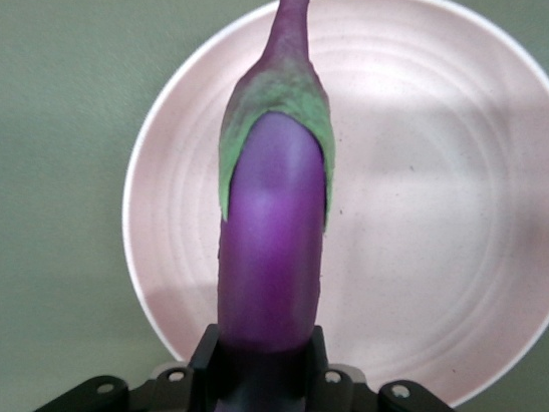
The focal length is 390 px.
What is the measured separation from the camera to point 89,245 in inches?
7.82

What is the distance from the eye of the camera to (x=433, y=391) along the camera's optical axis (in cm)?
18.4

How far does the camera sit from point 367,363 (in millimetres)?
196

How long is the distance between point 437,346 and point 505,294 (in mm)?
41

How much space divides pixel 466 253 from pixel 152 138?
0.153 meters

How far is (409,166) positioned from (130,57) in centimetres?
13.7

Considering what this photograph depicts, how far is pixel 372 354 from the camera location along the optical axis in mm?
196

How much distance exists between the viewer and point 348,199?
0.598 ft

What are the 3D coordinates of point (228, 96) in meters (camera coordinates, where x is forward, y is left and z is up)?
(0.173, 0.020, 0.048)

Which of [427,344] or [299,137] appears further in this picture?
[427,344]

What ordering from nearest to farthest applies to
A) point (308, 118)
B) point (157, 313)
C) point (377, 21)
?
point (308, 118), point (377, 21), point (157, 313)

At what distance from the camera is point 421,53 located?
16.3 cm

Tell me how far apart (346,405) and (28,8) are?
20.5cm

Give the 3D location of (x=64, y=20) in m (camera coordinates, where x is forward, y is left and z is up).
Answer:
(0.178, 0.094, 0.083)

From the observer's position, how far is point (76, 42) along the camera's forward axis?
180 millimetres

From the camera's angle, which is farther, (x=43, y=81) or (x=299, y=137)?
(x=43, y=81)

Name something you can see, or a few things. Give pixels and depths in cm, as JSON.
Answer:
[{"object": "eggplant", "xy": [273, 262], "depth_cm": 10.9}, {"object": "pink plate", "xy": [446, 222], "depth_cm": 18.1}]

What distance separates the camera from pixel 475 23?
0.146 metres
